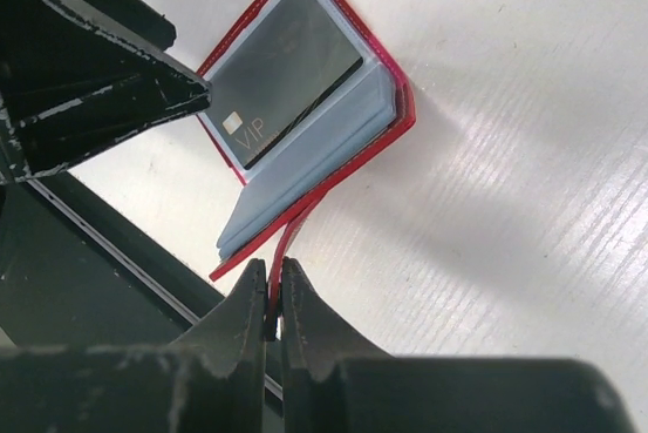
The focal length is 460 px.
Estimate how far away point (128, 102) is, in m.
0.17
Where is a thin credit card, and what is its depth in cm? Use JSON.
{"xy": [297, 56], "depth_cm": 22.8}
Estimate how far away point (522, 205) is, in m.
0.19
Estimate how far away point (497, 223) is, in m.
0.20
